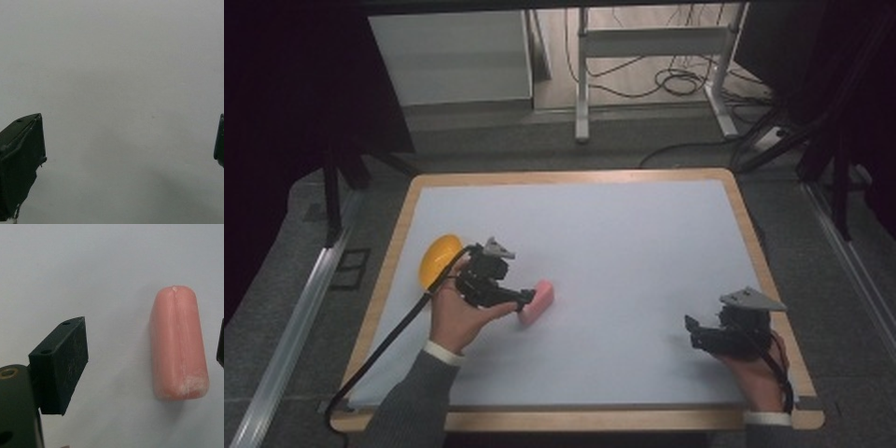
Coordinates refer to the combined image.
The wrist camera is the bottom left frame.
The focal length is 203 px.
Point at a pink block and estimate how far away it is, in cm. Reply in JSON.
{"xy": [178, 350], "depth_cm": 12.7}
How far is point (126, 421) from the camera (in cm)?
16.1
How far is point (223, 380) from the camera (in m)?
0.177
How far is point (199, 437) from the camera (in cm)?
16.0
